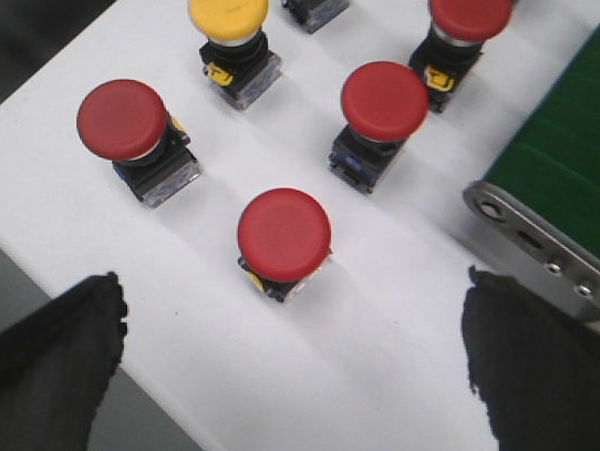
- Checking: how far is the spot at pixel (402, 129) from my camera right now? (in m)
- 0.230 meters.
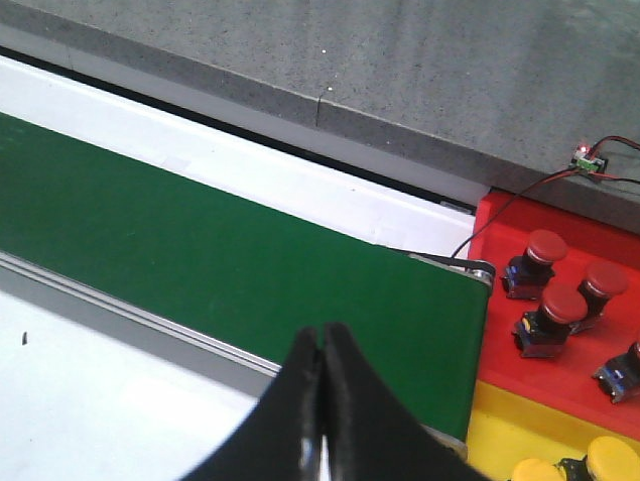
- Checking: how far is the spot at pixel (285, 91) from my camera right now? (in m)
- 0.570 meters.
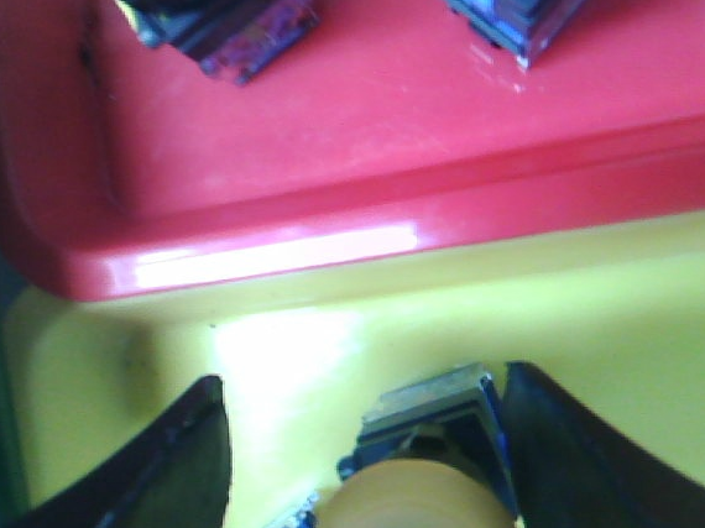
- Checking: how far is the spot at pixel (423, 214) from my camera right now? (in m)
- 0.150 meters.
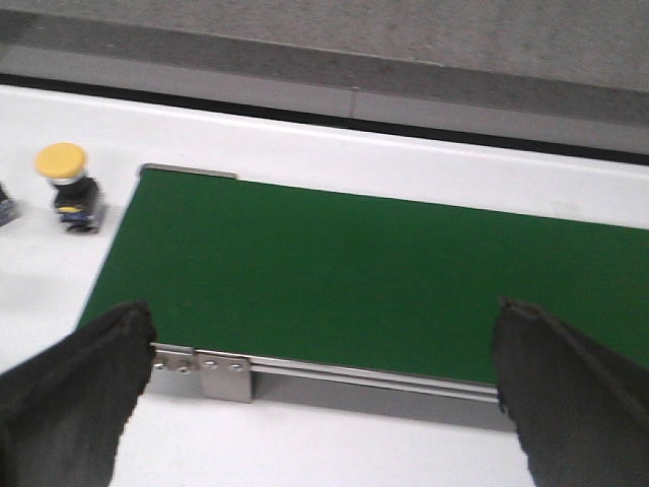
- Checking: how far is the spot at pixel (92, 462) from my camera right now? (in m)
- 0.080 meters.
